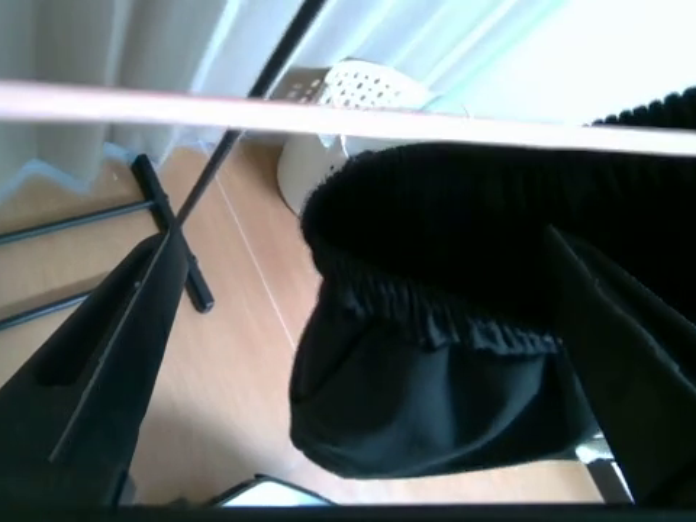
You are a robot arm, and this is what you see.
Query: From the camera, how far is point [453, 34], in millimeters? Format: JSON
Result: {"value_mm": 1251}
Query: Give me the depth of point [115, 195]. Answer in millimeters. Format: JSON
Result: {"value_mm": 1092}
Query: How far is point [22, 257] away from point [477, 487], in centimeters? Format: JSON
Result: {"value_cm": 126.6}
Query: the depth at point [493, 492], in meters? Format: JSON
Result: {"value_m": 1.346}
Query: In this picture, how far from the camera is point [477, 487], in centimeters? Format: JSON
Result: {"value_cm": 132.3}
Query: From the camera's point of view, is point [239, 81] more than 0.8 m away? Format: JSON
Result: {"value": true}
